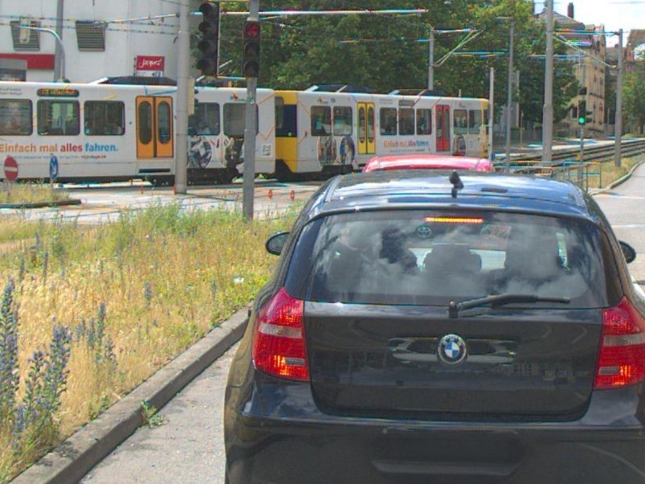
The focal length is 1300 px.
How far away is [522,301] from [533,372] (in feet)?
0.76

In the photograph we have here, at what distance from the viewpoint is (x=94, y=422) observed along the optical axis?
6819 mm

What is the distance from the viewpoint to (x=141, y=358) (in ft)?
27.0

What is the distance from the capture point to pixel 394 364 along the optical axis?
4.37 metres

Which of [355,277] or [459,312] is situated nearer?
[459,312]

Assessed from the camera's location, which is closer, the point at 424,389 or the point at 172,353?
the point at 424,389

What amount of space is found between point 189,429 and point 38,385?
45.0 inches

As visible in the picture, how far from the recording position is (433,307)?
14.5ft

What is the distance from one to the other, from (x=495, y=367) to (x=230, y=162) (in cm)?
4362

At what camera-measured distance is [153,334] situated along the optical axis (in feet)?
29.7

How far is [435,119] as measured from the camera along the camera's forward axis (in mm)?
59639

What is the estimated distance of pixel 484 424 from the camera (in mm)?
4442

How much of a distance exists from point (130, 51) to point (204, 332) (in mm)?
60335

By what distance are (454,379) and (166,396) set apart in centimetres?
368

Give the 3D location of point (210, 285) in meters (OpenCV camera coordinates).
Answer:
(-1.04, 0.39, 12.24)

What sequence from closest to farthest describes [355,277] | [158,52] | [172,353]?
[355,277], [172,353], [158,52]

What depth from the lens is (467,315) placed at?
4.40 metres

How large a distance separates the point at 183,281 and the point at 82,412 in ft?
17.6

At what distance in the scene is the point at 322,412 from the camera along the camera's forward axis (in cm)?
450

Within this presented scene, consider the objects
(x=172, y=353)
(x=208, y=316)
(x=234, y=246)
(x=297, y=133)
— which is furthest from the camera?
(x=297, y=133)

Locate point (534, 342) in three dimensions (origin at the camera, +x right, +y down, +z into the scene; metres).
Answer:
(0.71, 0.32, 4.35)

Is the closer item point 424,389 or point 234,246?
point 424,389

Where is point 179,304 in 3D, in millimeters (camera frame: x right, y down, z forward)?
(-1212, 498, 11191)
